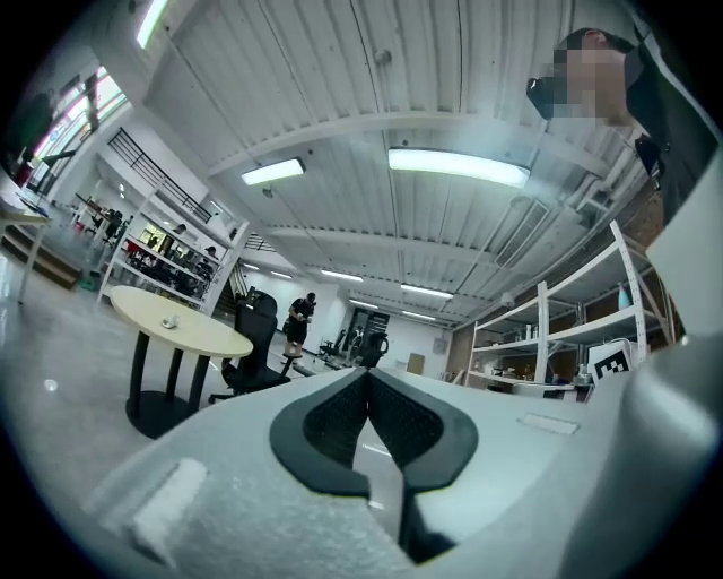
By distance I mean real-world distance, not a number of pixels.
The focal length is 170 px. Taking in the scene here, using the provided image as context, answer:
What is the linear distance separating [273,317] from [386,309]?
15.520ft

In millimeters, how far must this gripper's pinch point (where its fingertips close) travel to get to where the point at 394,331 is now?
6139

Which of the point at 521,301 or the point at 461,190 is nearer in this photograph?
the point at 461,190

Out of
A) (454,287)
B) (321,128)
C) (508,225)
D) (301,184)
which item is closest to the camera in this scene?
(321,128)

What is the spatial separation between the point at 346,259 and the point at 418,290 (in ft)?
6.42

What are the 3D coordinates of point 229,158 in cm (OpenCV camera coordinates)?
(-210.6, -195.1, 189.1)

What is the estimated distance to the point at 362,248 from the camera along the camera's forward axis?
3.58 metres

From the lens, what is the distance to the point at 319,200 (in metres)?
2.58

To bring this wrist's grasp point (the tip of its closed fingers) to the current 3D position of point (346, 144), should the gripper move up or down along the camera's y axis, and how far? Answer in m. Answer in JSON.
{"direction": "up", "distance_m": 1.572}

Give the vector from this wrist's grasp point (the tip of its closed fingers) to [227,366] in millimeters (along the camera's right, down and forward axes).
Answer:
(-1099, 620, 953)

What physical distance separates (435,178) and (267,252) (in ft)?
18.99

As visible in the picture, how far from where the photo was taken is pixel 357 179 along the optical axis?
78.13 inches

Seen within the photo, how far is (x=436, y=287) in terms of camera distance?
13.783 feet

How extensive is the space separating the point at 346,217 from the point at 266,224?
2426 mm

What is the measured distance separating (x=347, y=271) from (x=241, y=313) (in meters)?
3.94

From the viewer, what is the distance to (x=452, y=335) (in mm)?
5578

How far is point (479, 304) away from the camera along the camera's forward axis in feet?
13.50

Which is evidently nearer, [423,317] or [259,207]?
[259,207]

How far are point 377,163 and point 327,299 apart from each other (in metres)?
4.37

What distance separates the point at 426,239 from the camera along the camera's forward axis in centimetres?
266.5

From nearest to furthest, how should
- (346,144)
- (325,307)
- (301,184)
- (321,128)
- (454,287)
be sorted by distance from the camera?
(321,128), (346,144), (301,184), (454,287), (325,307)

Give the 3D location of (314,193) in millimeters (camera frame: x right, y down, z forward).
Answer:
(-780, -1405, 2447)

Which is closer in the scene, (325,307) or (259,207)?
(259,207)

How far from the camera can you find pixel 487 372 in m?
2.02

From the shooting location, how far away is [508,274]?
2.61m

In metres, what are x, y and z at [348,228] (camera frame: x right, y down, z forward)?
(-0.292, -1.013, 3.093)

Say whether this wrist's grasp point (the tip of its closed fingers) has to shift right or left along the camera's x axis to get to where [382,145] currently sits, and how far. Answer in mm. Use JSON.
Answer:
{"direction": "right", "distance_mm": 181}
